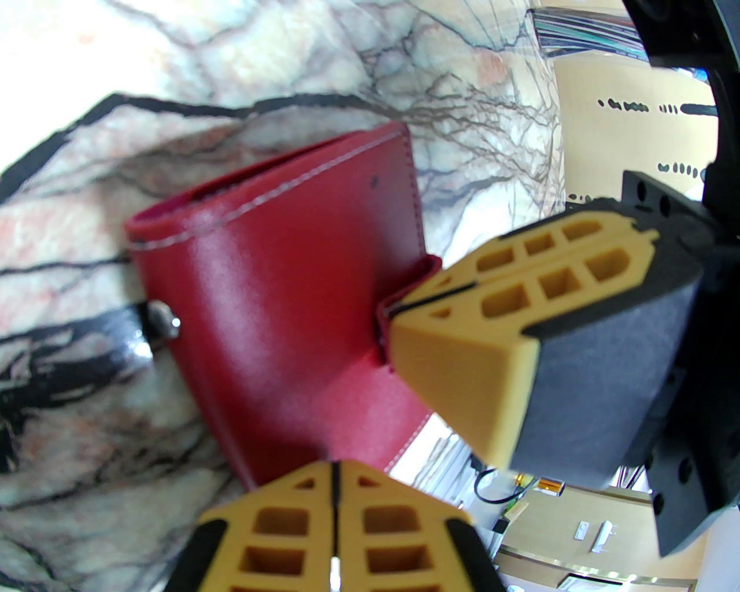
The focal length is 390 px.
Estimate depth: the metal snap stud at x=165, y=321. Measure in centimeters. 5.6
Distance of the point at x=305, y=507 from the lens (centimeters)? 6.6
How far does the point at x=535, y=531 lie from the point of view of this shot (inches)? 85.4
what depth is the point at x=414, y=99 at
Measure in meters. 0.121
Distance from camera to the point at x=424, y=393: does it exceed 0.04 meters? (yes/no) Yes.
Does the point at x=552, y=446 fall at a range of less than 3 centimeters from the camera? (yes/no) No.
